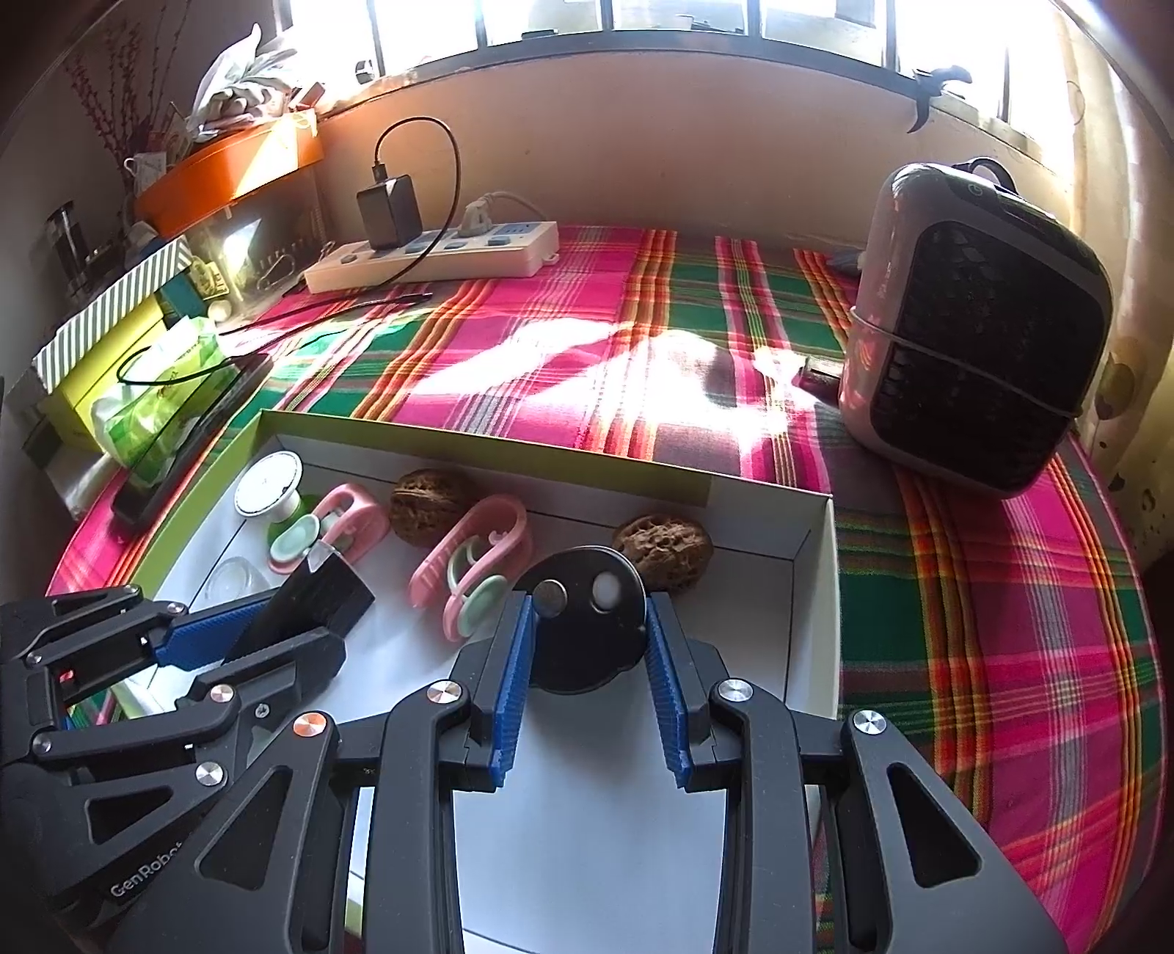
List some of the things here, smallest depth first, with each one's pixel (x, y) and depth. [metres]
- white cardboard box: [589, 844], 0.093 m
- brown walnut: [671, 553], 0.121 m
- pink plastic clip: [495, 536], 0.139 m
- white round cap: [265, 486], 0.142 m
- brown walnut: [425, 505], 0.144 m
- pink plastic clip: [349, 519], 0.144 m
- white power strip: [519, 249], 0.300 m
- black power adapter: [389, 210], 0.312 m

